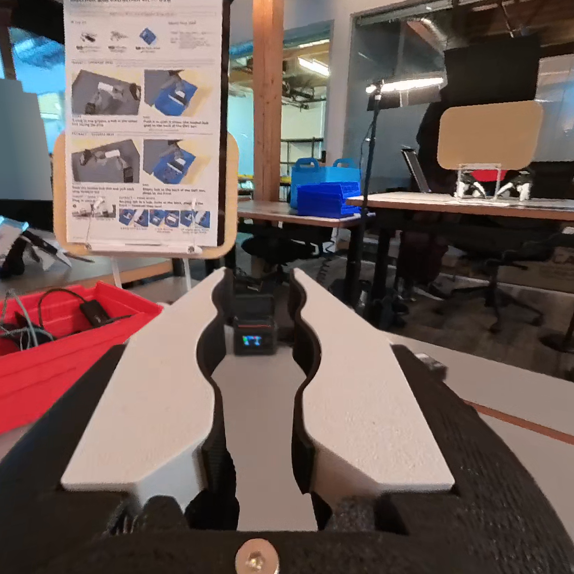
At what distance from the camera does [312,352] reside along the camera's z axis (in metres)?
0.097

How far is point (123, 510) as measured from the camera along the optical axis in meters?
0.057

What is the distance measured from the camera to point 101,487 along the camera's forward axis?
0.196 ft

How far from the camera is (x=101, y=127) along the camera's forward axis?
66.5cm

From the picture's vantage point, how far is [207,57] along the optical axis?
66.3 cm

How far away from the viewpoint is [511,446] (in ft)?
1.467

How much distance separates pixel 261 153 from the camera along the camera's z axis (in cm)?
315.1

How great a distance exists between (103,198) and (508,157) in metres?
1.490

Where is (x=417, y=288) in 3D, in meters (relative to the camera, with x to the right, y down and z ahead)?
(1.077, 0.018, 3.204)

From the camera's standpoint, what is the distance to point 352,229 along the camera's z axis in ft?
7.081

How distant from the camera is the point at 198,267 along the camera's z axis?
11.636 feet

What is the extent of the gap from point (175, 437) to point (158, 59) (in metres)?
0.761

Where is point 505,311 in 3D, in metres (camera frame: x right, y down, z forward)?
(1.647, 0.197, 2.958)

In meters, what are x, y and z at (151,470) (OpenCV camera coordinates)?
(-0.024, 0.032, 0.063)
